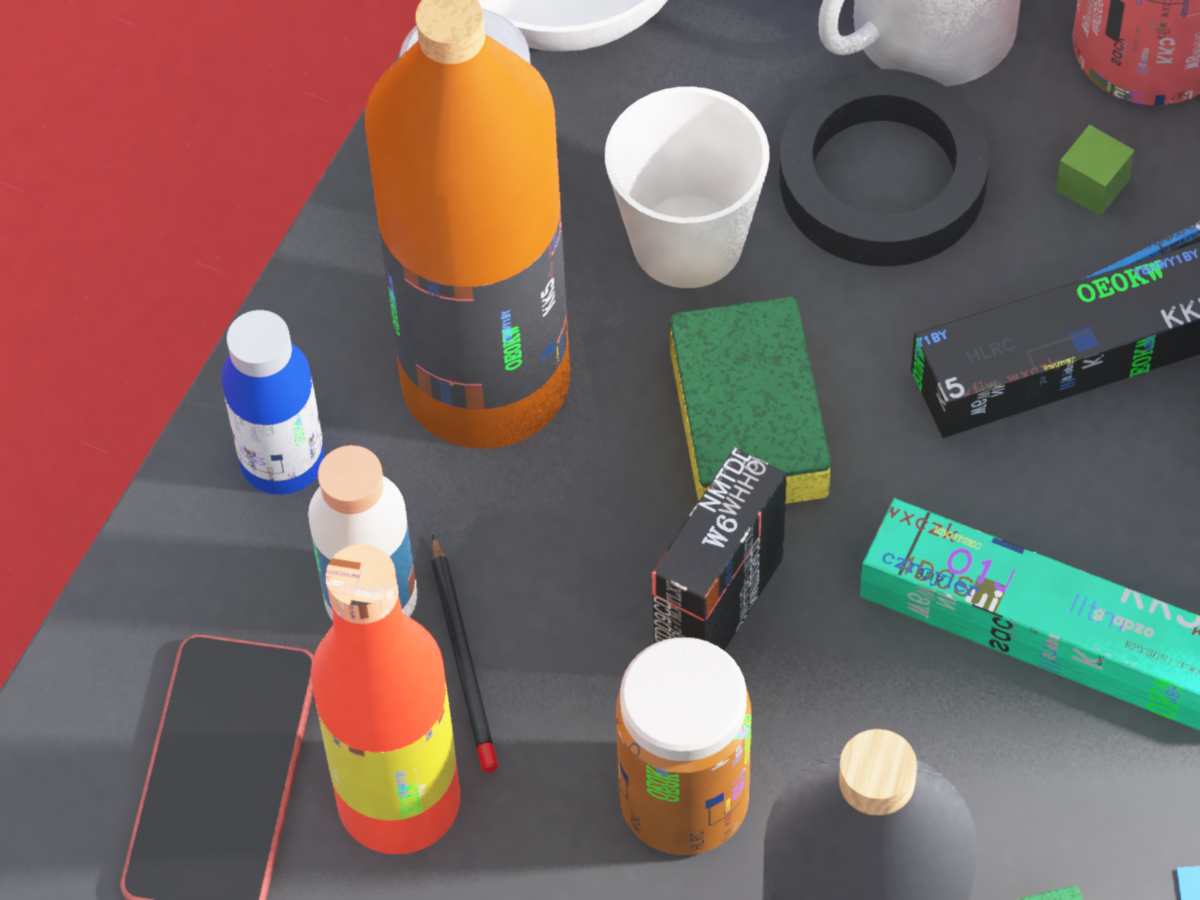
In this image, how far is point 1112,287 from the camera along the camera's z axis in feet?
6.220

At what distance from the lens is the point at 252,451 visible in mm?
1856

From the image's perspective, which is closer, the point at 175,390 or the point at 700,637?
the point at 700,637

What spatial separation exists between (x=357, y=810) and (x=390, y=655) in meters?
0.140

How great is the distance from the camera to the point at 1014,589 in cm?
181.1

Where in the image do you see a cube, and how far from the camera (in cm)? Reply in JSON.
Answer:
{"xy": [1095, 170], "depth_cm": 194.3}

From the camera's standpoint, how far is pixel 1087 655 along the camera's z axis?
1798mm

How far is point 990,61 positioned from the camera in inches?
78.82

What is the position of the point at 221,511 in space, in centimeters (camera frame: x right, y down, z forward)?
(-19.2, 3.1, 188.6)

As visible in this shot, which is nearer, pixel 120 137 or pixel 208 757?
pixel 208 757

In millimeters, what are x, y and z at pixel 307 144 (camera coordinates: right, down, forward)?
(-219, -229, 2784)

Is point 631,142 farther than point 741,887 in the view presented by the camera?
Yes

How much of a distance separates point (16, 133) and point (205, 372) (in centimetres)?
92.0

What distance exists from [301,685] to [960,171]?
17.45 inches

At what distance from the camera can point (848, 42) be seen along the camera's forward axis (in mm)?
1980

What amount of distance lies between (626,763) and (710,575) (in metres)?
0.101

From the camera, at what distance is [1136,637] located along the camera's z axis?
1.797m

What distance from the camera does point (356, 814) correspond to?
5.783ft
